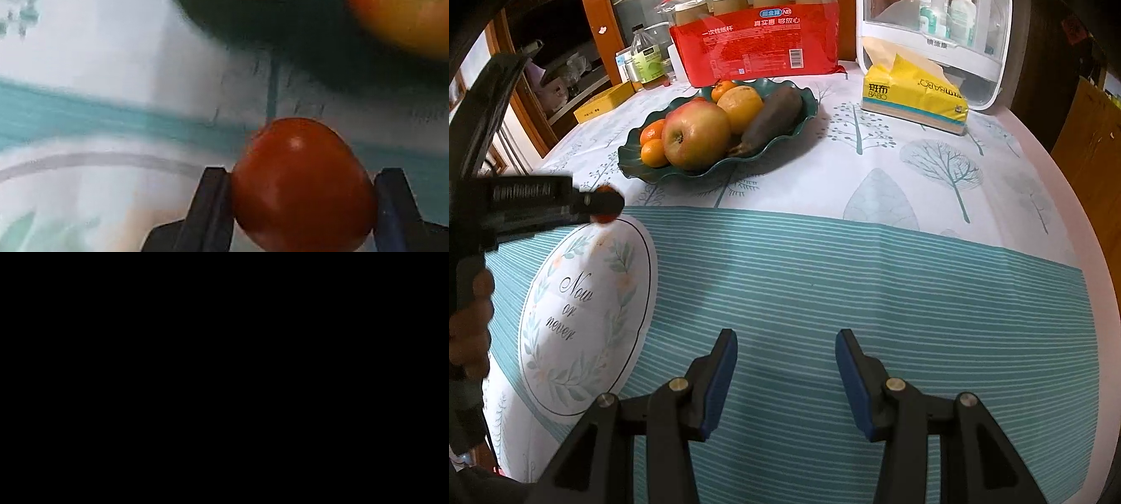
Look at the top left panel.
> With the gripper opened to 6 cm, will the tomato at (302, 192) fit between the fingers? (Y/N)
Y
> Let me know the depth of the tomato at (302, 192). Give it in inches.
It's about 4.2 in away.
